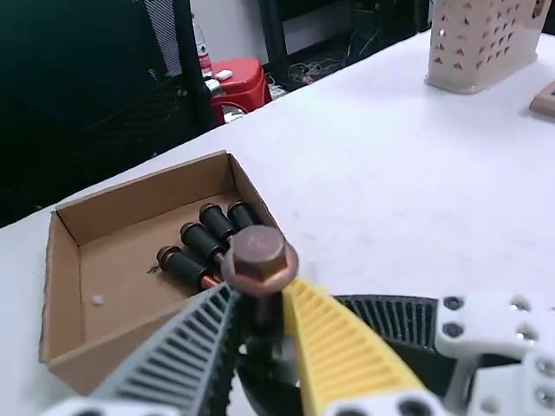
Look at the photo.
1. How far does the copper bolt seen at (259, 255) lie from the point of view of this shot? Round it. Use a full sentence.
As far as I can tell, the copper bolt seen at (259, 255) is 4 inches from the camera.
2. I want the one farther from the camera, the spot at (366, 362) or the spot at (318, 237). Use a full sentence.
Between the spot at (366, 362) and the spot at (318, 237), the more distant from the lens is the spot at (318, 237).
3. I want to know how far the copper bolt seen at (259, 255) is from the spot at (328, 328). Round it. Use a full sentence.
The actual distance between the copper bolt seen at (259, 255) and the spot at (328, 328) is close to 1 inch.
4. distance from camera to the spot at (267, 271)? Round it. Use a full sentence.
From the lens, the spot at (267, 271) is about 4 inches away.
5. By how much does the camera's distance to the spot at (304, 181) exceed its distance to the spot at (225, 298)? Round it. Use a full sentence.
Along the depth axis, the spot at (304, 181) lies beyond the spot at (225, 298) by 13 inches.
